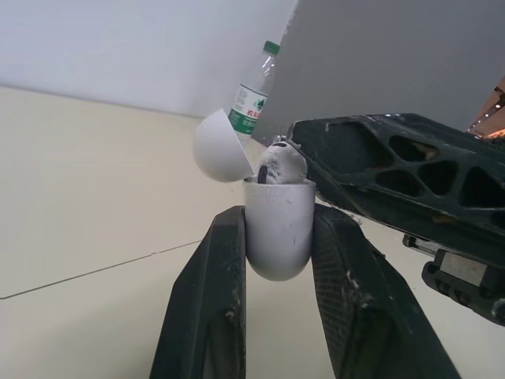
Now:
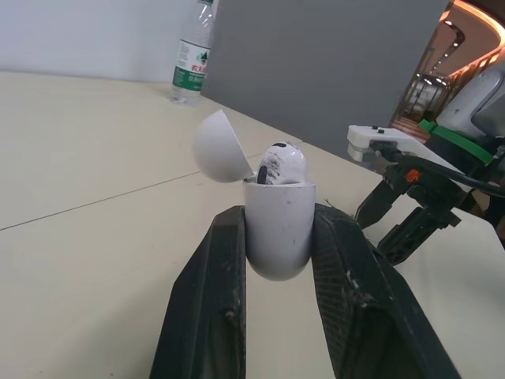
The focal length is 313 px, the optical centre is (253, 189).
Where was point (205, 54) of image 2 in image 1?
[262, 101]
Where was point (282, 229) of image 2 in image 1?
moved
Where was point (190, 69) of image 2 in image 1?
[245, 114]
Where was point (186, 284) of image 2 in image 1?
on the gripper
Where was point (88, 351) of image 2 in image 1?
out of view
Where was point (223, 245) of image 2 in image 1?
on the gripper
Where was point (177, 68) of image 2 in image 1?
[233, 111]
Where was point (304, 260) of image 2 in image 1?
on the gripper
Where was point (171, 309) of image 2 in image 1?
on the gripper
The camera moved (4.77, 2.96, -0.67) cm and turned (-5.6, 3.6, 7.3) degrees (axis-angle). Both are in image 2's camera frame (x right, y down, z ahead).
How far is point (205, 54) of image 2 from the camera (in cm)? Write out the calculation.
Match in image 1: (262, 101)
Lens distortion: small
Corrected for the turn = (262, 101) rotated by (5.6, -3.6, -7.3) degrees = (229, 68)
Shift in x = 229 - 205 = 24 px
Pixels from centre = 229 - 253 = -24 px
Depth = (focal length * move right - pixels from centre * move ahead) / shift = (313 * 4.77 - (-24) * (-0.67)) / 24 = (1493.01 - 16.08) / 24 = 1476.93 / 24 = 61.5 cm
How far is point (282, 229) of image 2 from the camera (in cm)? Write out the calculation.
Match in image 1: it moved, so can't triangulate
Depth by eye ~ 8.1 cm
